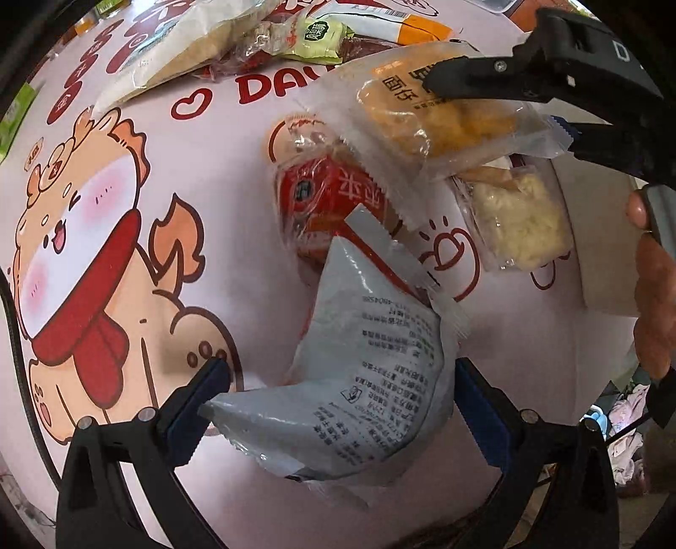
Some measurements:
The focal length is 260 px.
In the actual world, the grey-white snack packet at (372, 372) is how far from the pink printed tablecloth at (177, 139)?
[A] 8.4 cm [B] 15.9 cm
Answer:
B
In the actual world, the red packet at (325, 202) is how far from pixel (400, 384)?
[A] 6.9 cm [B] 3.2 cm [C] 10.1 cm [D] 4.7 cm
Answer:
A
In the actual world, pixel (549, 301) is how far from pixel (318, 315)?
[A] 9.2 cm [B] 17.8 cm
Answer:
B
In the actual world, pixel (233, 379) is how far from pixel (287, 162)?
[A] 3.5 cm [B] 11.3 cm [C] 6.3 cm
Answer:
B
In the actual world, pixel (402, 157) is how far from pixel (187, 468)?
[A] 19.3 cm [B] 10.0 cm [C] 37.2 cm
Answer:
A
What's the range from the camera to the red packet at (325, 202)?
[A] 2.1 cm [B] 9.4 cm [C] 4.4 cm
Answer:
B
